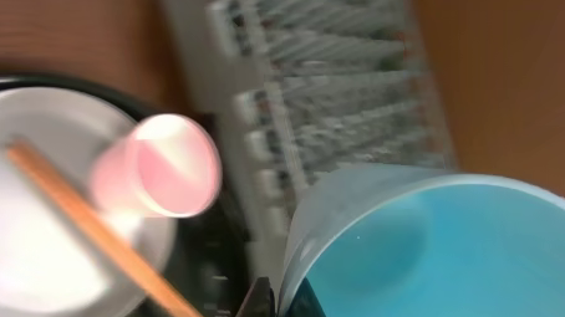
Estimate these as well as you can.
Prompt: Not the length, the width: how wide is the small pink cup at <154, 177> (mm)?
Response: 98 millimetres

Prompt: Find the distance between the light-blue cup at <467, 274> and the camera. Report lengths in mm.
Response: 130 millimetres

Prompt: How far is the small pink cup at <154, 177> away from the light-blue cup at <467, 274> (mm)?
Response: 251 millimetres

